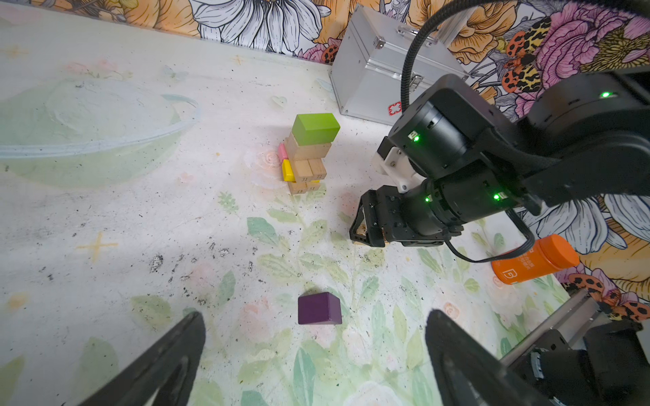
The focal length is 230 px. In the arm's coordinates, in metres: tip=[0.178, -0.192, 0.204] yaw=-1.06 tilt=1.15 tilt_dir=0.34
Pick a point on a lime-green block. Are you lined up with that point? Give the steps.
Lime-green block: at (315, 129)
Going straight down, the gripper lands at: (248, 361)
Gap right in the image ≈ 0.032 m
Gap up in the image ≈ 0.240 m
Image right, in the arm's axes = (cos(yaw), sin(yaw)) = (cos(-1.06), sin(-1.06)) = (0.489, -0.872)
Image up, in the arm's axes = (-sin(yaw), cos(yaw)) = (0.872, 0.489)
Move = gap right × image right + gap up × image up = 0.032 × (0.489, -0.872) + 0.240 × (0.872, 0.489) = (0.225, 0.089) m
New position = tip + move = (0.178, -0.192) + (0.225, 0.089) = (0.403, -0.103) m
Length of the move = √(0.225² + 0.089²) = 0.242 m
Lined up (within 0.02 m)? 0.242 ≥ 0.02, so no
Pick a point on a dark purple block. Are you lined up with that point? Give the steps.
Dark purple block: at (319, 308)
Going straight down, the gripper lands at: (248, 361)
Gap right in the image ≈ 0.071 m
Gap up in the image ≈ 0.049 m
Image right, in the arm's axes = (cos(yaw), sin(yaw)) = (cos(-1.06), sin(-1.06)) = (0.489, -0.872)
Image up, in the arm's axes = (-sin(yaw), cos(yaw)) = (0.872, 0.489)
Move = gap right × image right + gap up × image up = 0.071 × (0.489, -0.872) + 0.049 × (0.872, 0.489) = (0.077, -0.038) m
New position = tip + move = (0.178, -0.192) + (0.077, -0.038) = (0.255, -0.230) m
Length of the move = √(0.077² + (-0.038)²) = 0.086 m
Lined up (within 0.02 m)? 0.086 ≥ 0.02, so no
